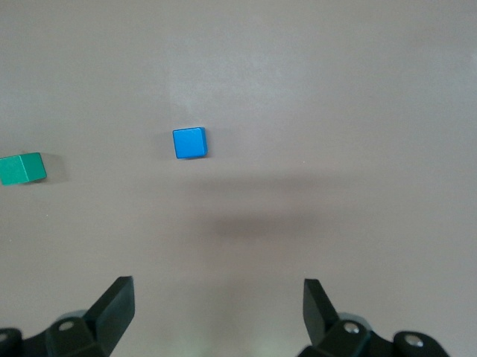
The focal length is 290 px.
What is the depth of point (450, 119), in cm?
52.9
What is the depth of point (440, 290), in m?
0.597
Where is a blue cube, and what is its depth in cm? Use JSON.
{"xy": [189, 142], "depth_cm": 49.9}
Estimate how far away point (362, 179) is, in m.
0.553
